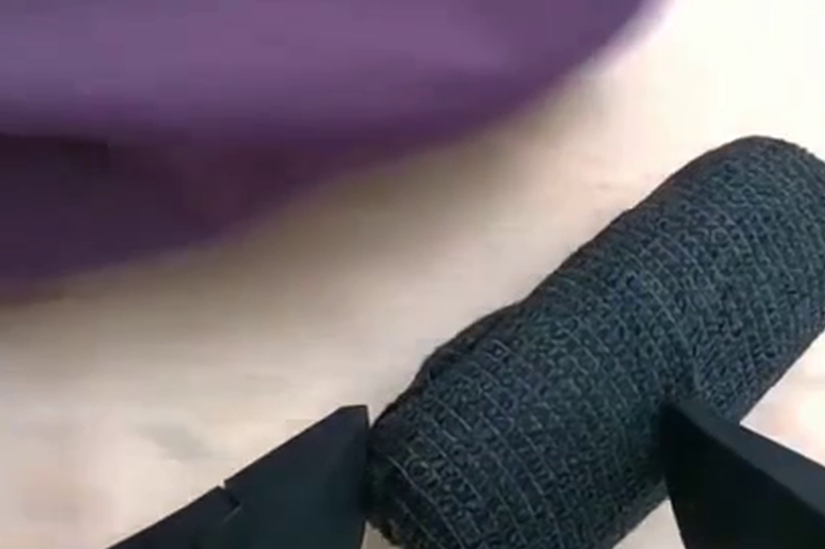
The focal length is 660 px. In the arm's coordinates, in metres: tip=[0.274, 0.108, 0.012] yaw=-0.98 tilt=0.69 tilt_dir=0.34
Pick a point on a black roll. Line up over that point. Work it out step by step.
Black roll: pixel (623, 387)
Where the gripper would land: (514, 427)
Gap right in the picture ≈ 0.015 m
Gap up in the picture ≈ 0.006 m
Picture right, in the arm's axes = (cos(yaw), sin(yaw)) = (cos(-0.98), sin(-0.98)) = (0.557, -0.830)
Picture up, in the arm's axes = (-sin(yaw), cos(yaw)) = (0.830, 0.557)
Move = gap right × picture right + gap up × picture up = 0.015 × (0.557, -0.830) + 0.006 × (0.830, 0.557) = (0.013, -0.009) m
New position = tip + move = (0.274, 0.108) + (0.013, -0.009) = (0.287, 0.099) m
Distance to move = √(0.013² + (-0.009)²) = 0.016 m
Lined up before moving (within 0.02 m)? 0.016 < 0.02, so yes
